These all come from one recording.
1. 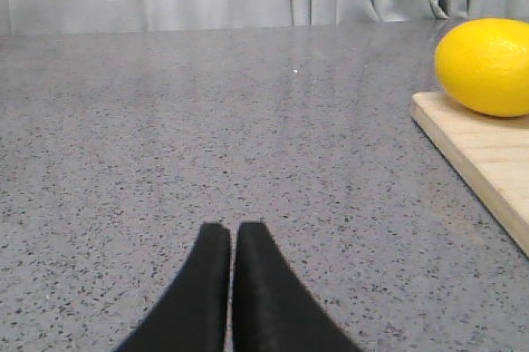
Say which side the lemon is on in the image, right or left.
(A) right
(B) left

A

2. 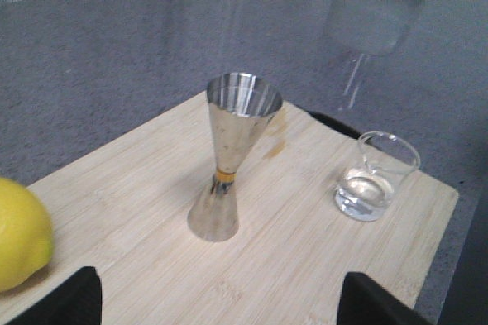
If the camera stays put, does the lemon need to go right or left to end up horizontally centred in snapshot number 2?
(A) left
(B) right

B

